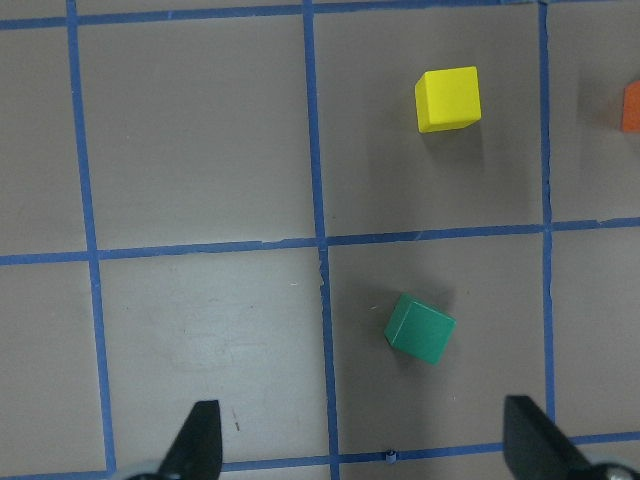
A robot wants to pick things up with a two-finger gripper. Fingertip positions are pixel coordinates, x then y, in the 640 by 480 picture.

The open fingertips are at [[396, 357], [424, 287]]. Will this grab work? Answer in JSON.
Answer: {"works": true}

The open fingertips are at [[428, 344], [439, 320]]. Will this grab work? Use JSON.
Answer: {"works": false, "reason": "too_narrow"}

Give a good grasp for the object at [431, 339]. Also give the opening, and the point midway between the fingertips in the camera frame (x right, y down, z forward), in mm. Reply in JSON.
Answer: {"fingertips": [[375, 328], [455, 314]], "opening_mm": 84, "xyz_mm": [95, 82, 475]}

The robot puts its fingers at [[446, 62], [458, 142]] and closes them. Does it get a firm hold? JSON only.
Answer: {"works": true}

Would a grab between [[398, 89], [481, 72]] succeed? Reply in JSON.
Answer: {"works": true}

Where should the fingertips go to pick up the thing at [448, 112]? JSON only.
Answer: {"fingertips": [[429, 64], [461, 141]]}

